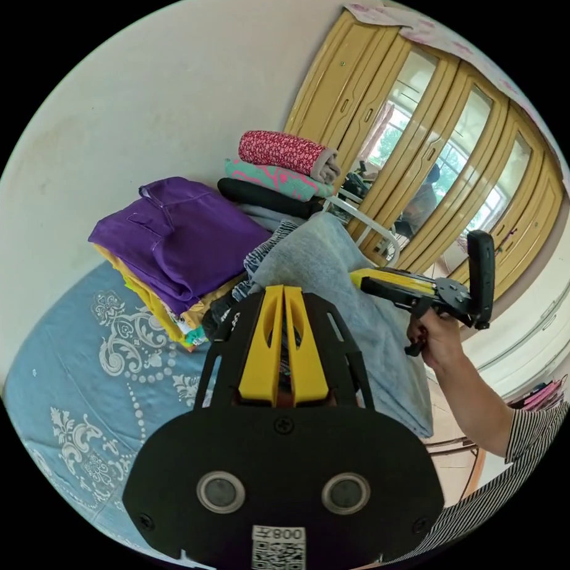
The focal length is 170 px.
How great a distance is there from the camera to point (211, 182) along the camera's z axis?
25.65 inches

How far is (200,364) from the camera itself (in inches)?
15.29

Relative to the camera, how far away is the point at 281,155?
512 millimetres

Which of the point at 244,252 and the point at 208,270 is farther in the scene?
the point at 244,252

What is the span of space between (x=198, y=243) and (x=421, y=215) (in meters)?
1.21

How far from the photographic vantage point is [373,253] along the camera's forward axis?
108.8cm

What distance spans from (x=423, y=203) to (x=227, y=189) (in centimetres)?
109.0

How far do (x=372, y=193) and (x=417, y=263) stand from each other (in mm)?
541

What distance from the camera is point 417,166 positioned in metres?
0.67

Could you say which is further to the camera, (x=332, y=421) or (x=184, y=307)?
(x=184, y=307)

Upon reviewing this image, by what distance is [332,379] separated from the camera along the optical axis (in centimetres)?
6.4

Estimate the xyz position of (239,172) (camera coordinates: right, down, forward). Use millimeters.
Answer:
(-174, -433, 577)

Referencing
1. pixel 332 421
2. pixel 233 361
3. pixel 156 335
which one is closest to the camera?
pixel 332 421

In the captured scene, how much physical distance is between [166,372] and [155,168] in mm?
666

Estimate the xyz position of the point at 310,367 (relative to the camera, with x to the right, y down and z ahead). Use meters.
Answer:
(0.011, 0.035, 0.070)

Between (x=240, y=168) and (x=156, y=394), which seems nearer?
(x=156, y=394)

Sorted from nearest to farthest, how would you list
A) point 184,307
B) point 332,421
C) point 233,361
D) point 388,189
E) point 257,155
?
point 332,421 → point 233,361 → point 184,307 → point 257,155 → point 388,189

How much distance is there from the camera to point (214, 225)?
1.172 ft

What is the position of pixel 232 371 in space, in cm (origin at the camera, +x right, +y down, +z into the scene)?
(-2.3, 3.7, 6.7)

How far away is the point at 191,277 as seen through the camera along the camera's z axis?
24.4 centimetres

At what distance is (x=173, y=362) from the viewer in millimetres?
364

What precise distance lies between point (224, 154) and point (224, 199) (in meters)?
0.41

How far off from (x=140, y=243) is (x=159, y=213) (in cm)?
10.3
